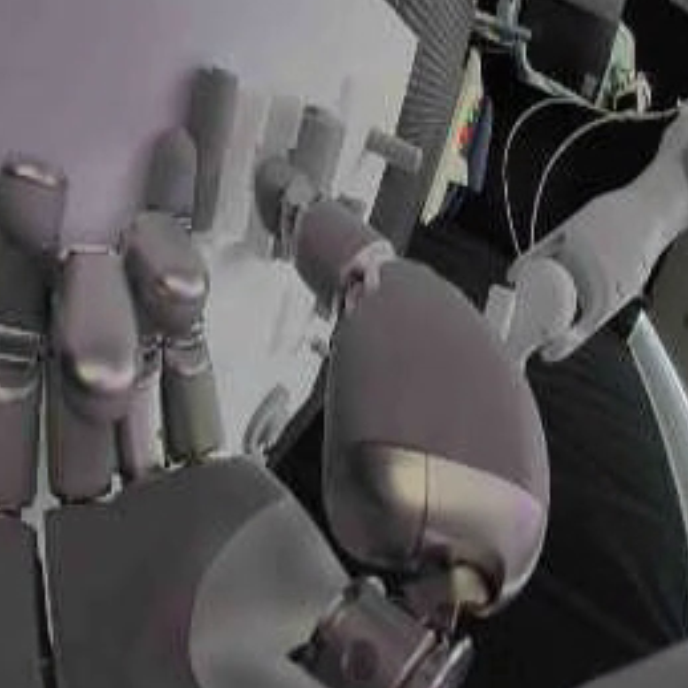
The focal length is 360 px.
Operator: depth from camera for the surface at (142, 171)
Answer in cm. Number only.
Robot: 10.0
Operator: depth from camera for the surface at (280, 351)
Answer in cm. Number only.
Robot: 30.7
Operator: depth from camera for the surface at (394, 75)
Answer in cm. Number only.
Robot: 28.2
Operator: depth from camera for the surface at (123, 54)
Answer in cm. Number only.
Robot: 7.3
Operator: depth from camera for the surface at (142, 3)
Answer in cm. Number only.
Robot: 7.0
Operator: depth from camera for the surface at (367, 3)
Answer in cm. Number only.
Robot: 18.9
